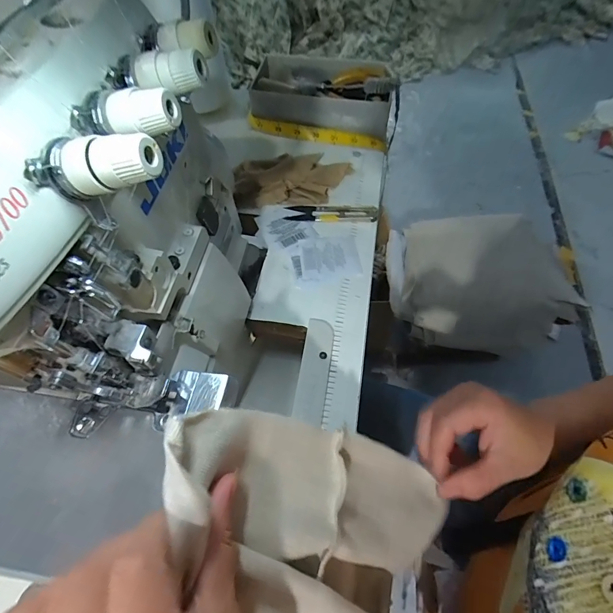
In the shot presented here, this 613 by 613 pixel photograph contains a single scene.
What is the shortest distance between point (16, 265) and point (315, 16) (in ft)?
7.96

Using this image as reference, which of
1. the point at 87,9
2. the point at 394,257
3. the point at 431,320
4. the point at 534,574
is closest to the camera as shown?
the point at 87,9

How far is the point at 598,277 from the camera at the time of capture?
4.290 feet

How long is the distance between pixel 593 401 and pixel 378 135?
376 mm

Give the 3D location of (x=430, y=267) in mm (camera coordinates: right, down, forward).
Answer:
(296, -93, 884)

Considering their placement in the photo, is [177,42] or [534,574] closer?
[177,42]

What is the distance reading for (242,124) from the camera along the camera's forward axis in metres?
0.52

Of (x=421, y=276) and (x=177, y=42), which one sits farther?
(x=421, y=276)

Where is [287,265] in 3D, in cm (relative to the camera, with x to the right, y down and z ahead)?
(-1.9, -4.2, 38.0)

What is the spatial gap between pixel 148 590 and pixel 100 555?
0.03 m

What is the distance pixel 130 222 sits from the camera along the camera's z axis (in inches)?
8.26

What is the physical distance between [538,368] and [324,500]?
1.16 metres

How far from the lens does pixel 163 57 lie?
182 mm

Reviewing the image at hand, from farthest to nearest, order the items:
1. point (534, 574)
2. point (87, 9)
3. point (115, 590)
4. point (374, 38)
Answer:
1. point (374, 38)
2. point (534, 574)
3. point (87, 9)
4. point (115, 590)

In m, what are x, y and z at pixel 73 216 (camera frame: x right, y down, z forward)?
(-0.103, -0.040, 0.164)

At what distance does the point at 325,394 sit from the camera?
1.018 ft

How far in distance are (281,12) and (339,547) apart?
7.481 ft

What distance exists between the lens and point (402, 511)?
0.876ft

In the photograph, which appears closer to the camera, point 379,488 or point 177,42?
point 177,42

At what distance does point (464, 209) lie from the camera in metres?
1.51

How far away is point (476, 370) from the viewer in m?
1.13

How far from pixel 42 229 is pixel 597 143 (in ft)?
7.64

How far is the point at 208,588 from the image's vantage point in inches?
6.25
